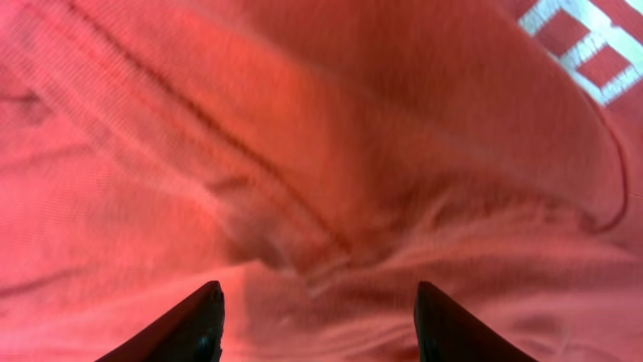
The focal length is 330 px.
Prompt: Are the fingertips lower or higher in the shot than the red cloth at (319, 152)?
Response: In the shot, the fingertips appear lower than the red cloth at (319, 152).

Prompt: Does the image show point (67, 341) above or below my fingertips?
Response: Point (67, 341) appears below the fingertips in the image.

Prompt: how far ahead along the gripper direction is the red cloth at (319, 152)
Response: About 0.7 in, forward only.

